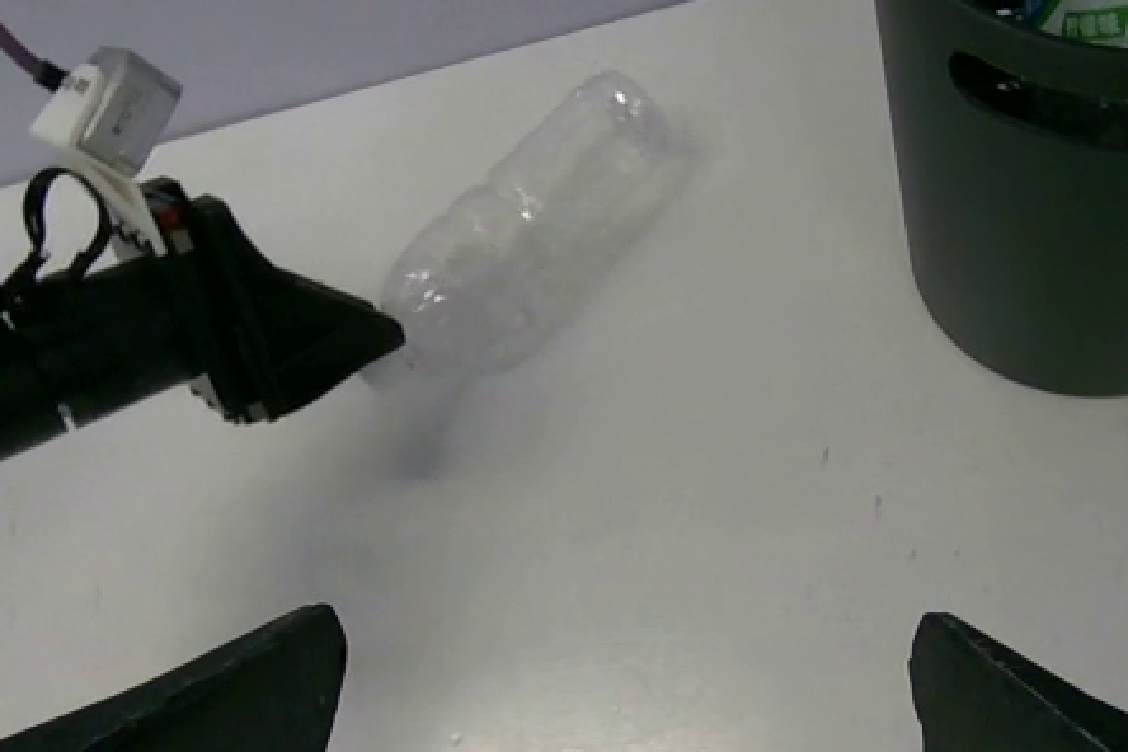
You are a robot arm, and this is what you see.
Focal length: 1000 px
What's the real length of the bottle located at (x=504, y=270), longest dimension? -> 8.8 inches
